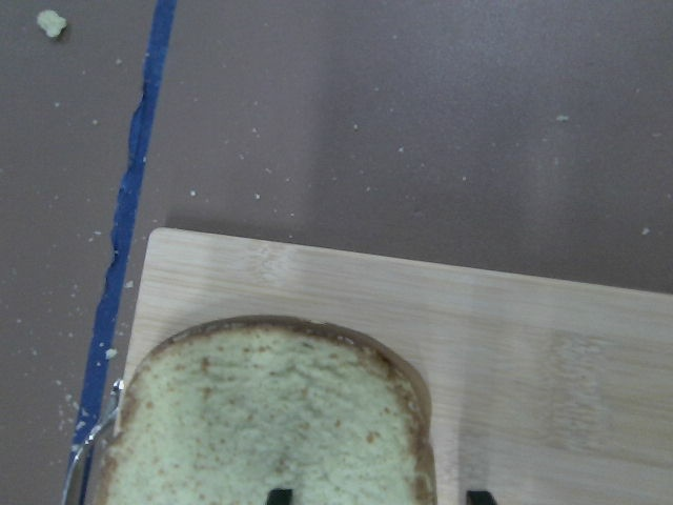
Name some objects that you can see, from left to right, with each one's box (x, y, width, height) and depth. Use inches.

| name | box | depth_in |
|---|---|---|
| bread crumb | [37, 9, 30, 29] | 8.9 |
| metal utensil | [61, 379, 63, 126] | 7.9 |
| blue tape strip | [73, 0, 104, 445] | 8.1 |
| bread slice | [96, 317, 340, 188] | 6.3 |
| wooden cutting board | [126, 228, 547, 277] | 6.4 |

